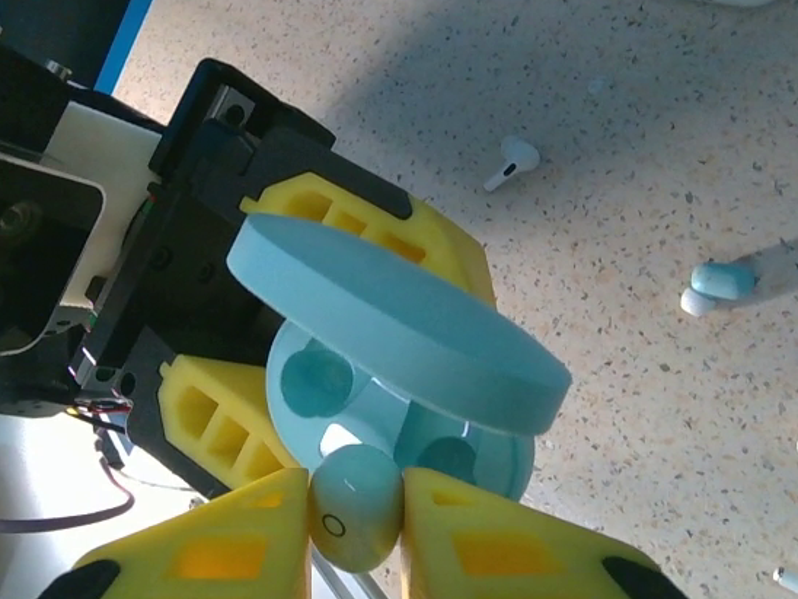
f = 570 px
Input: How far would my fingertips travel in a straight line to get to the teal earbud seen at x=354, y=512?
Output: 0.4 inches
